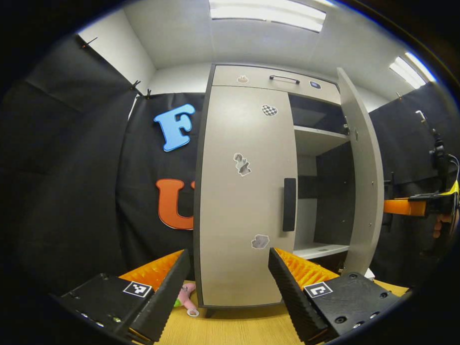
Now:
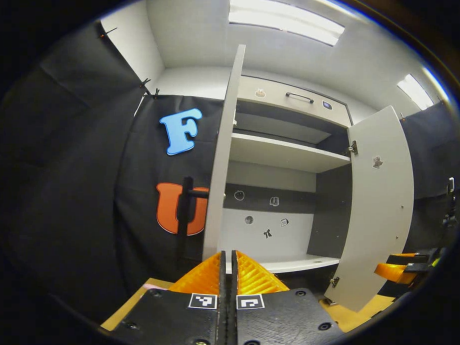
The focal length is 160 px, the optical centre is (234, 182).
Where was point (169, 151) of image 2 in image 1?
[166, 148]
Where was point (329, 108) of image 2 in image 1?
[317, 87]
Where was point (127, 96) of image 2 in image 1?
[119, 100]
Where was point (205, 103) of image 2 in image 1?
[196, 98]
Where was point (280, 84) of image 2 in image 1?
[263, 69]
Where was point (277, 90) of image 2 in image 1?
[261, 74]
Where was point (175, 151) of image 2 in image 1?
[172, 147]
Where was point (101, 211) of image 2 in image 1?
[105, 211]
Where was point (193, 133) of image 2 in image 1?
[188, 128]
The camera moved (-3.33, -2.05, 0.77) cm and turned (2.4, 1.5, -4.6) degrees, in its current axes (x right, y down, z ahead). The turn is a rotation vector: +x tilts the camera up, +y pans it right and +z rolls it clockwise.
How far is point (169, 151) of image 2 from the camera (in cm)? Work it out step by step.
Same point in image 1: (166, 148)
Lens distortion: too large to triangulate
Depth ≈ 82.3 cm
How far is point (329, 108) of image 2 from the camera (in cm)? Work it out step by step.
Same point in image 1: (317, 87)
Lens distortion: too large to triangulate
Depth ≈ 43.9 cm
